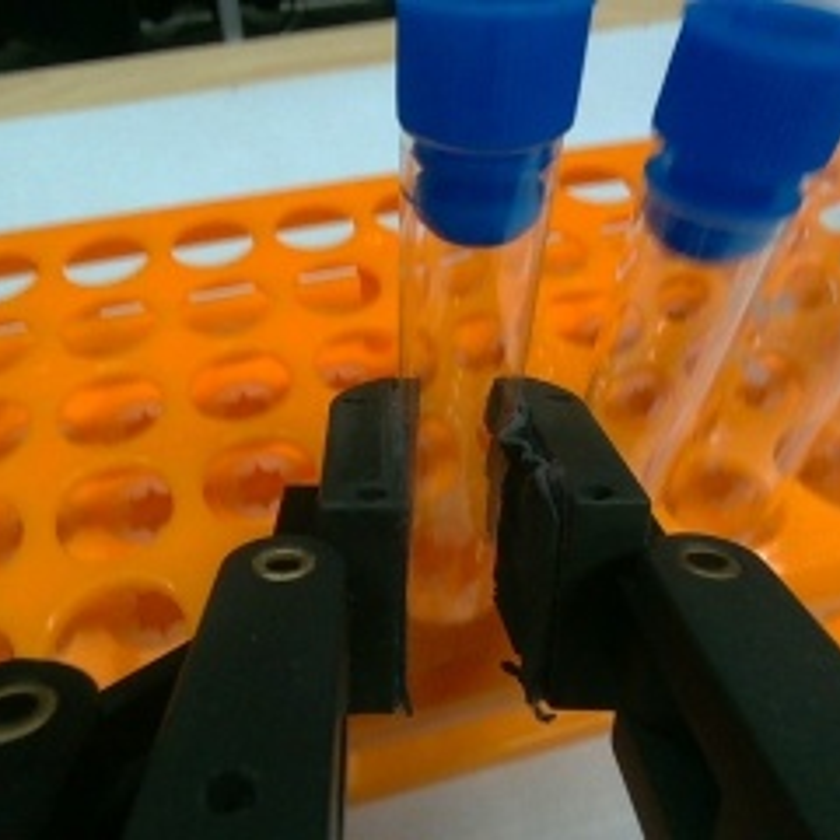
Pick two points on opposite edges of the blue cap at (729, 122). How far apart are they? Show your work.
Real size ~ 1.3 cm
Opposite edges: (658, 102), (829, 152)
Size in pixels = sqrt((829 - 658)**2 + (152 - 102)**2) = 178 px
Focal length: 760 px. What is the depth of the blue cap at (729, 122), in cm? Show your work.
Depth = focal length * real size / size in pixels = 760 * 1.3 / 178 = 5.6 cm
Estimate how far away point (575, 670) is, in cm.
8.2
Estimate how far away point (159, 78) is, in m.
0.368
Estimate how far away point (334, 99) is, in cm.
31.4
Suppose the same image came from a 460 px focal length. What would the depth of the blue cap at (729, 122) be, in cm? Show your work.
Depth = focal length * real size / size in pixels = 460 * 1.3 / 178 = 3.4 cm
